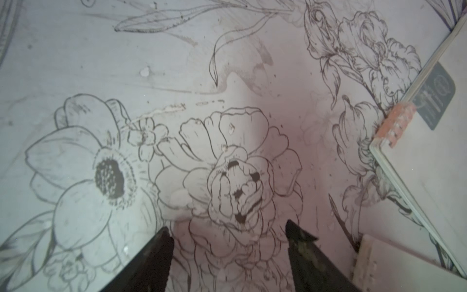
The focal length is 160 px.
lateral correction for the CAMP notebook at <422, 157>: Right.
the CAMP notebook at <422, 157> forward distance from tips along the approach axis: 67 millimetres.
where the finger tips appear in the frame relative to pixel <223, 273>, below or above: Above.
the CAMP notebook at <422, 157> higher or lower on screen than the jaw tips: Higher.
